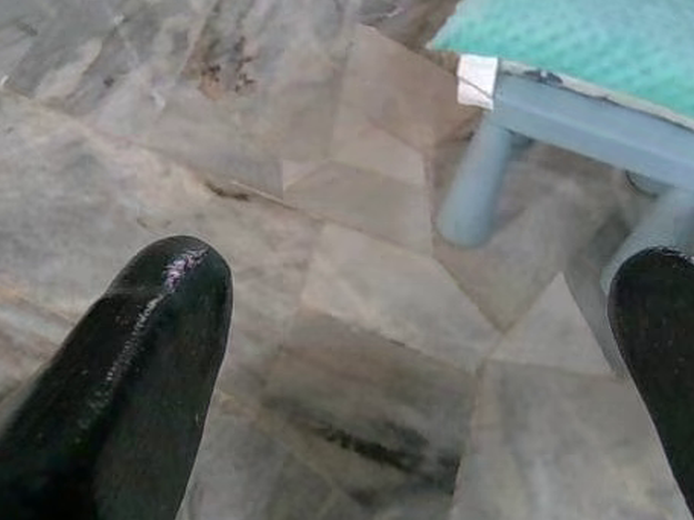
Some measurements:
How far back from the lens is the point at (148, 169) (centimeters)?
100.6 cm or so.
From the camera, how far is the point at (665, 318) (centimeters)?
Approximately 8.6 cm.
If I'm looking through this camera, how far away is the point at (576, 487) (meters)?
Roughly 0.737 m from the viewpoint.
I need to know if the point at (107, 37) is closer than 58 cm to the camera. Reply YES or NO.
NO
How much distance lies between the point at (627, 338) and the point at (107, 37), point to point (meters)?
They're about 1.287 m apart.
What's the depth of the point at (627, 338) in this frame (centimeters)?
Its depth is about 9.7 cm.
